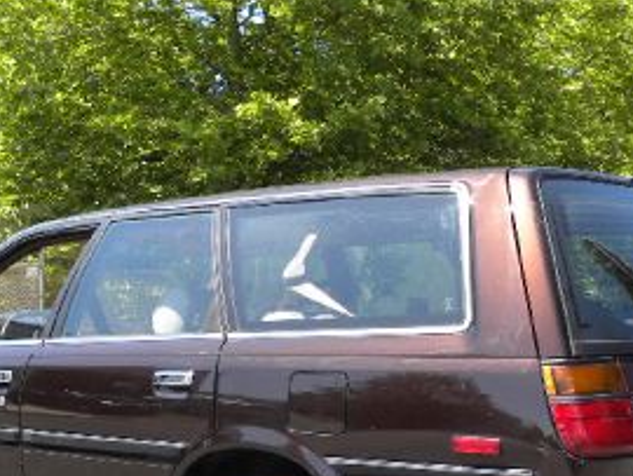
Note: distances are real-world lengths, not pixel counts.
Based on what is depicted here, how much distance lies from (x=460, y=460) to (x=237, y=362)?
3.18 ft

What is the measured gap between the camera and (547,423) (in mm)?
3309

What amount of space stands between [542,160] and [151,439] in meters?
13.6

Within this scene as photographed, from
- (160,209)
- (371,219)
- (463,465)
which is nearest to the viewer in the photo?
(463,465)

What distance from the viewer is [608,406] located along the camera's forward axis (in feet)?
11.0

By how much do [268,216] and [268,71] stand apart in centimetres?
1190

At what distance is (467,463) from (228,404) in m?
0.96

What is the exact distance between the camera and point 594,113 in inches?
836

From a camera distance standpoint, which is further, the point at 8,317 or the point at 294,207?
the point at 8,317

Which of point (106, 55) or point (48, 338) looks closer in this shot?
point (48, 338)

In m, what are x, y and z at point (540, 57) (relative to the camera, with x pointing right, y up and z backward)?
(3.45, 2.76, -18.17)

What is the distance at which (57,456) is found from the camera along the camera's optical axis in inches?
182

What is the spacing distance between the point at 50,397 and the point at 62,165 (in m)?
11.7

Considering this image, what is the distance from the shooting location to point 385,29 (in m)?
15.9

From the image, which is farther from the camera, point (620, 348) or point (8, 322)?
point (8, 322)

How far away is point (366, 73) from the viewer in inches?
627

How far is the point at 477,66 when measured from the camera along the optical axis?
1688 cm

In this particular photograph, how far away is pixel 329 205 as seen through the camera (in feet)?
13.7

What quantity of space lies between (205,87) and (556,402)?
13284 mm

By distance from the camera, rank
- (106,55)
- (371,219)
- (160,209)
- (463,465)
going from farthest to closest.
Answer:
(106,55) > (160,209) > (371,219) > (463,465)

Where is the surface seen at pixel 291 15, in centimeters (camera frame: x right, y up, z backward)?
(-31, 282, -1513)

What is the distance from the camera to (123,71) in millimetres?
15634

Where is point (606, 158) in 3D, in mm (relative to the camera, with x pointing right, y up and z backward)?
(4970, 1354, -20053)
